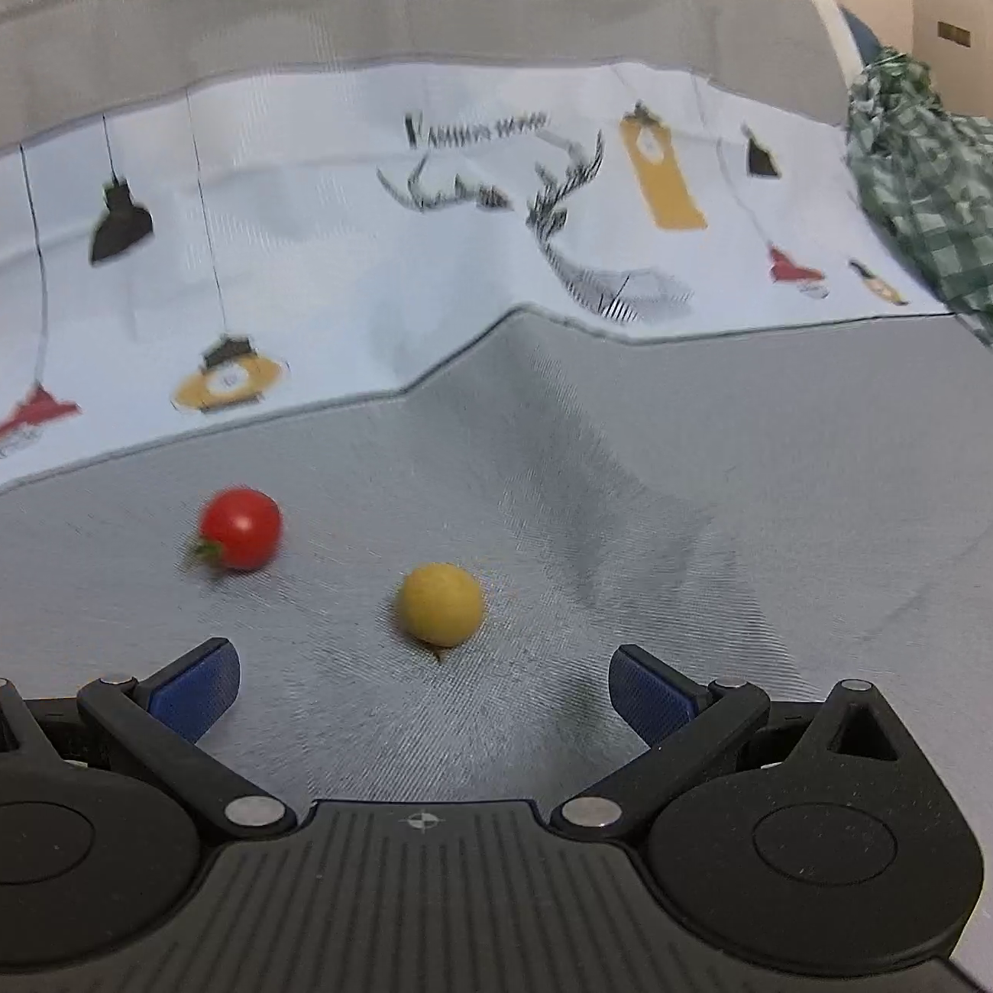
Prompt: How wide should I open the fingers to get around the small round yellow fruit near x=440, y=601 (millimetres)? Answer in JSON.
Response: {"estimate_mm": 27}

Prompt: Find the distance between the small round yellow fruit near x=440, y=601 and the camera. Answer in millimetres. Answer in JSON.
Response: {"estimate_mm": 172}

